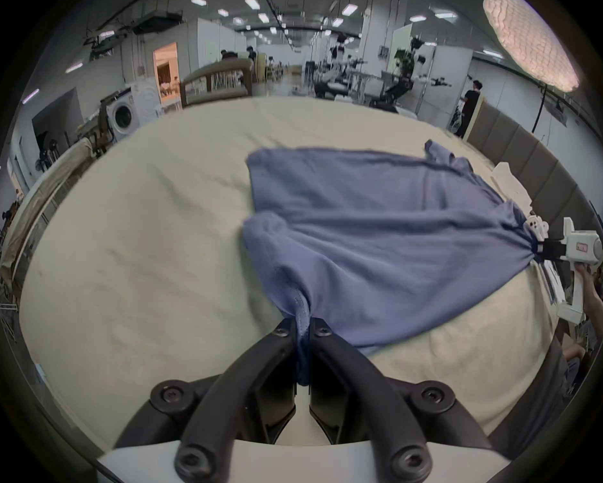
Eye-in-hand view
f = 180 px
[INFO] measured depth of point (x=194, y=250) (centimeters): 17
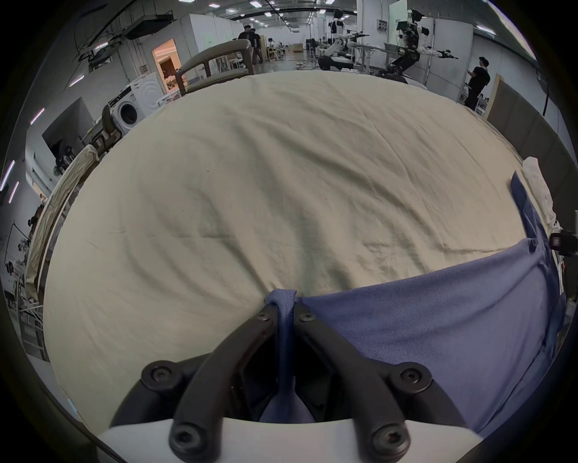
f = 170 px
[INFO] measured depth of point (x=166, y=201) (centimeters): 15
